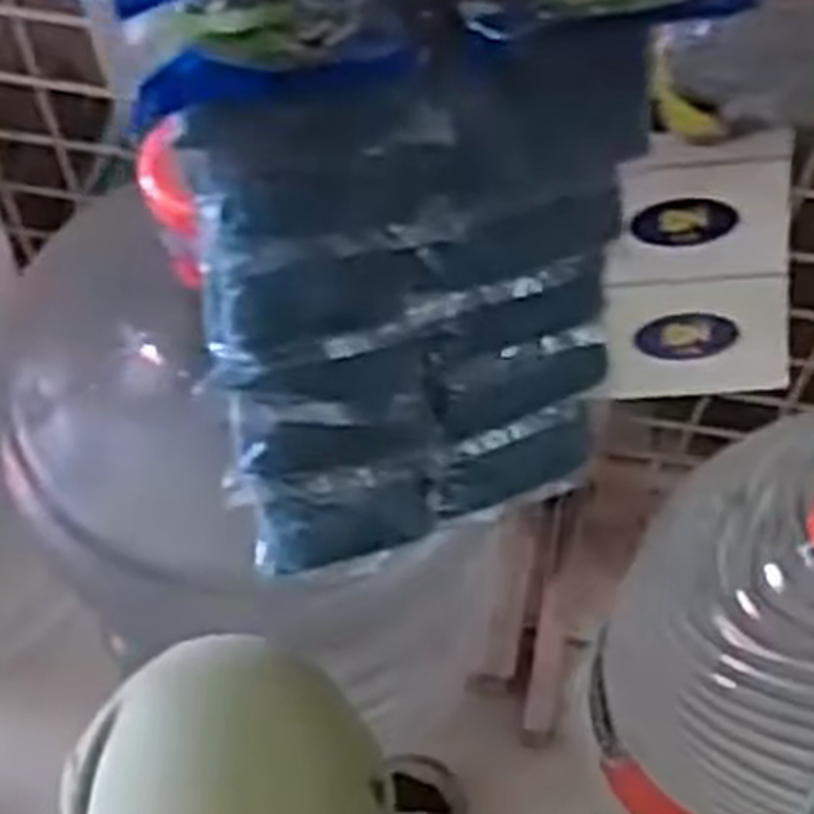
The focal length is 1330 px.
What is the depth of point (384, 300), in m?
0.481
